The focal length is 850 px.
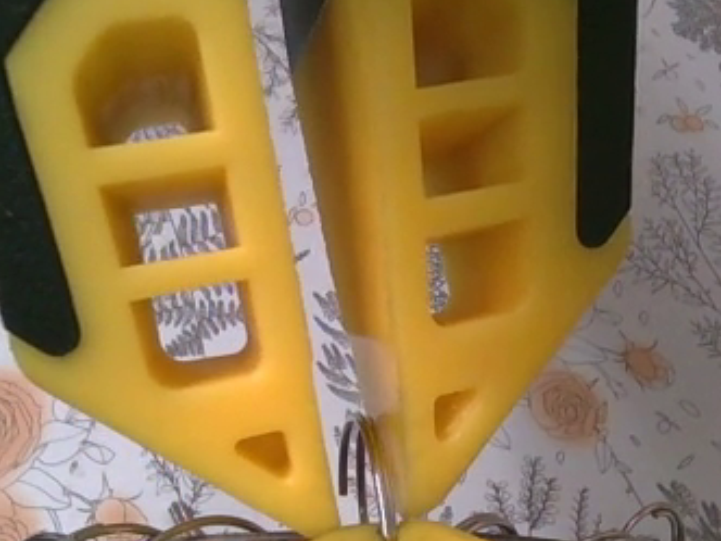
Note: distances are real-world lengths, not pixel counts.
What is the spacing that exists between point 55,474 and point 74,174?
9.24 inches

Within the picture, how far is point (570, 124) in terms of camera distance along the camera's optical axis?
0.083 meters

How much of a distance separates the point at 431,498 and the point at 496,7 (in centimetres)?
5.1

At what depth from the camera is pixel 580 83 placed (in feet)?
0.267

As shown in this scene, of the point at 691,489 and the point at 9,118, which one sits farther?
the point at 691,489

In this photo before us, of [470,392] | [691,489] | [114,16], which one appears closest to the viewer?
[114,16]

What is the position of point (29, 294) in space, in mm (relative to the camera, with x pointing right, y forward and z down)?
(-29, 75, 2)

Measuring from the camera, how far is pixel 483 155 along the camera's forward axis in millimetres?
90

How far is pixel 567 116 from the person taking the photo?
0.082m

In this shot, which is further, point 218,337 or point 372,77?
point 218,337

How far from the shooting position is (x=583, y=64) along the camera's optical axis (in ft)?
0.265

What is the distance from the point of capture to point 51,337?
7.6 cm

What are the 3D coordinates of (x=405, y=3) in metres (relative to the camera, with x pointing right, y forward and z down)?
(0.004, 0.076, -0.024)

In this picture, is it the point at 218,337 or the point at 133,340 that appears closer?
the point at 133,340

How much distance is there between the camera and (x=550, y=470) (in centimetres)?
30.0

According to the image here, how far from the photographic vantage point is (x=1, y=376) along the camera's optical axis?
29.6 cm

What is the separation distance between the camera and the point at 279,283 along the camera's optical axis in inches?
3.10

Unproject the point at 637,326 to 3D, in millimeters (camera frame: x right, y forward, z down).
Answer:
(110, 334, 22)

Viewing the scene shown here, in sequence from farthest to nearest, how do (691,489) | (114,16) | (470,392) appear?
(691,489)
(470,392)
(114,16)

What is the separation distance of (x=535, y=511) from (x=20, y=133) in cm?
25.5

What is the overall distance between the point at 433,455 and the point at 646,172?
12.53 inches
